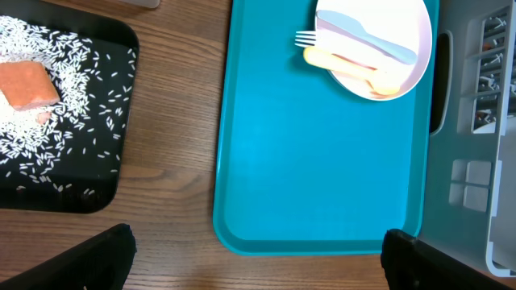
Question: I need the approach-axis distance from the fingertips to the yellow spoon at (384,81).
Answer: 298 millimeters

Question: What lateral offset separates the yellow spoon from the gripper's fingertips?
Answer: right 176 millimeters

